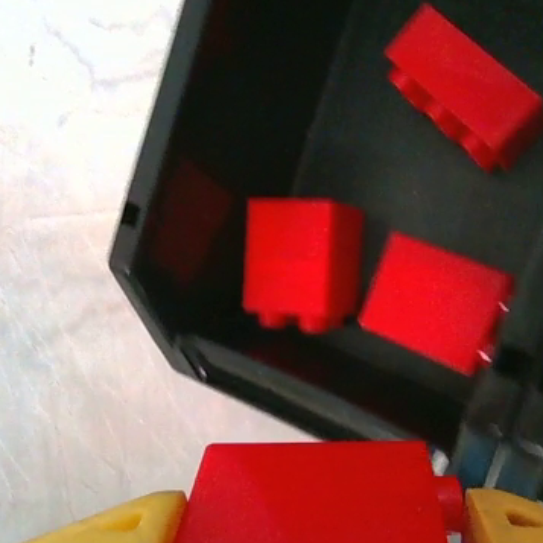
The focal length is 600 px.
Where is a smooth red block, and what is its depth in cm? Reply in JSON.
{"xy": [435, 301], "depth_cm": 18.1}
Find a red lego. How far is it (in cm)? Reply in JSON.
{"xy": [479, 104], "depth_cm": 17.5}
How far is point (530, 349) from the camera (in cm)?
12.7
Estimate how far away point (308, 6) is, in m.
0.201
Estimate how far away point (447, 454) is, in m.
0.170
